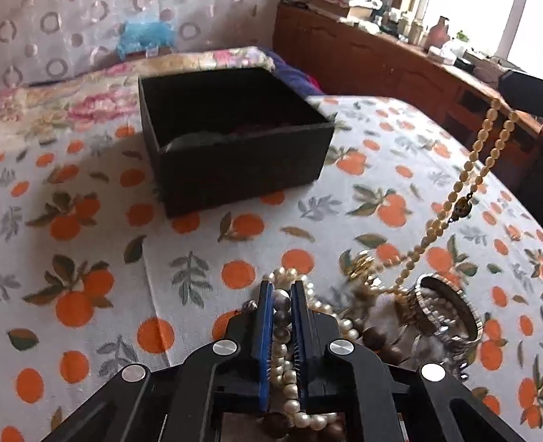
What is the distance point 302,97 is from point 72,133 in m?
0.233

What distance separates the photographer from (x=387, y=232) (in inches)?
8.58

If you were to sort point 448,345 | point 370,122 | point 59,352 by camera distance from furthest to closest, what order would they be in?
1. point 370,122
2. point 448,345
3. point 59,352

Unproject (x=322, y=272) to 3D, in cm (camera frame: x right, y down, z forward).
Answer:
(3.3, 3.3, 18.5)

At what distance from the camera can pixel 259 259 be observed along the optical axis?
18.6cm

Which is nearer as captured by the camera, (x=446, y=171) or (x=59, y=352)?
(x=59, y=352)

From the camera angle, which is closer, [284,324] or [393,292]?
[284,324]

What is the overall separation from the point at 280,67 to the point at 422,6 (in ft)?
3.981

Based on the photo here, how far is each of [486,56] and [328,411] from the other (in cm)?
186.1

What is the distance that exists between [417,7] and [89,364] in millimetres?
2256

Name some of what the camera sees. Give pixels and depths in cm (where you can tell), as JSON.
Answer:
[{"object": "orange-print cloth", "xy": [67, 226], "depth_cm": 17.6}, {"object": "open black box", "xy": [230, 129]}, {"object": "grey bead", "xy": [281, 302], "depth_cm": 12.7}, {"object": "cream bead necklace", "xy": [469, 188]}, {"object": "cluttered wooden cabinet", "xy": [378, 49], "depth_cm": 128.1}, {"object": "metal bangle", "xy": [450, 313]}]

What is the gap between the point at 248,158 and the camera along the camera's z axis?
7.41 inches

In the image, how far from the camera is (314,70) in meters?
1.750

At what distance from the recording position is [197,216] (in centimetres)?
20.1

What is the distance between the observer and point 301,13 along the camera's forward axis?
64.55 inches

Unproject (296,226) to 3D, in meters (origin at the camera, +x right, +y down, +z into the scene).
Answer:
(0.018, 0.004, 0.208)

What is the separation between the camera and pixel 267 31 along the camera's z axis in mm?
1915

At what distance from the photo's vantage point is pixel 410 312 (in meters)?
0.168
